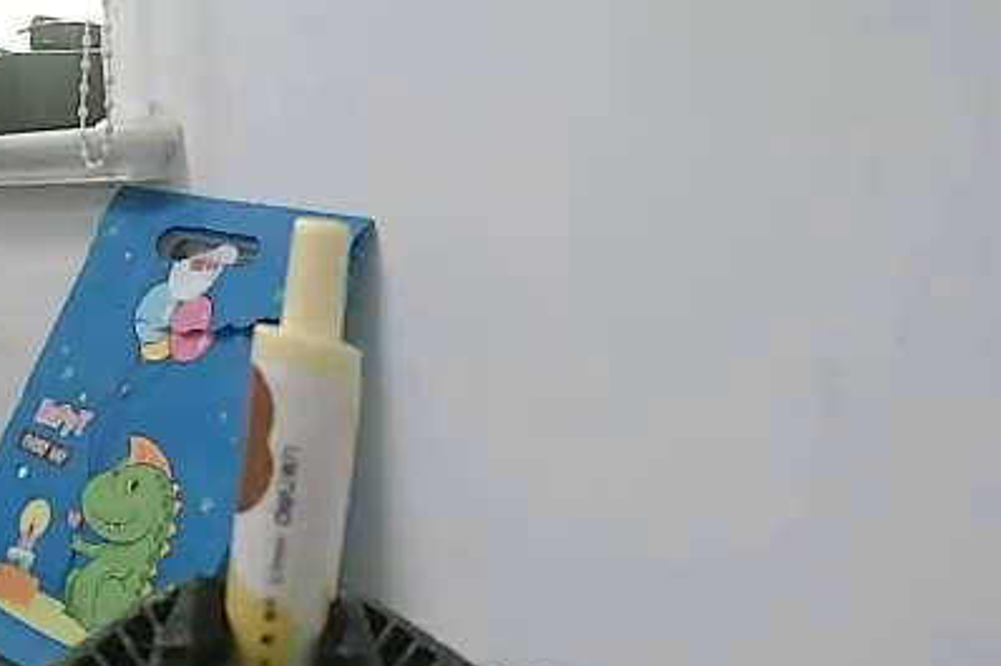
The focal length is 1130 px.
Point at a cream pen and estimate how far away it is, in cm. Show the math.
Location: (308, 370)
Opposite edges: (227, 605), (324, 616)
Size in the image = √((324 - 227)² + (616 - 605)²) = 98 px
Physical size ≈ 1.1 cm
Depth = focal length · physical size / size in the image = 1130 · 1.1 / 98 = 12.7 cm
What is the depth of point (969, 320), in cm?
39.5
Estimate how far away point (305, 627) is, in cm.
12.6
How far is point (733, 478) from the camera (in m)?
0.464
